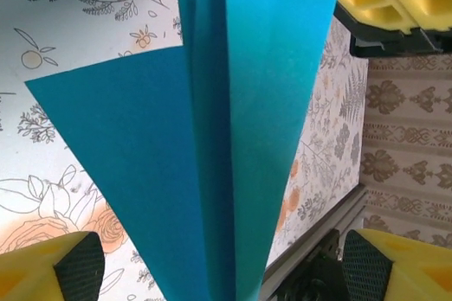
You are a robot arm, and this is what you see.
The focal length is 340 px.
Query: alignment move for the folded paper at (256, 44)? A rough figure will do.
Result: Depth aside, aligning with the folded paper at (256, 44) needs a move of 7 millimetres to the right and 56 millimetres up.
Query: Range to the folded paper at (256, 44)? A rough figure will do.
Result: The camera sees the folded paper at (256, 44) at a depth of 69 millimetres.
